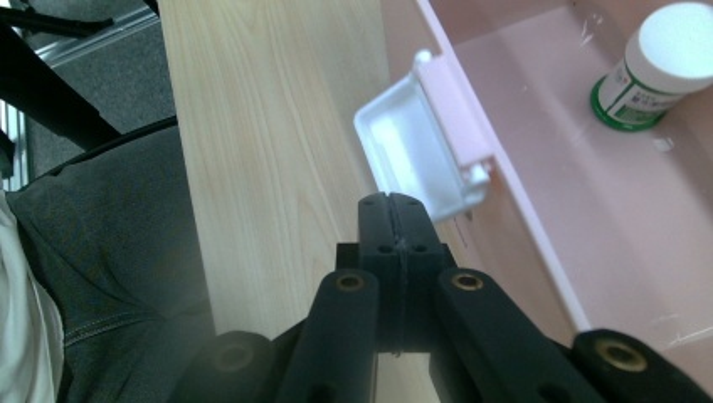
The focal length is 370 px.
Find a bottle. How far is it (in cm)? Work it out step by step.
Location: (654, 69)
Endpoints: (635, 34), (680, 97)
Span in the image = √((680 - 635)² + (97 - 34)²) = 77 px
Actual span ≈ 3.7 cm
Depth = focal length × actual span / span in the image = 370 × 3.7 / 77 = 17.8 cm
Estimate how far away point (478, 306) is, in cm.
6.6
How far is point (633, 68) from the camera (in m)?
0.175
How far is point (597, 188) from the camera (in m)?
0.203
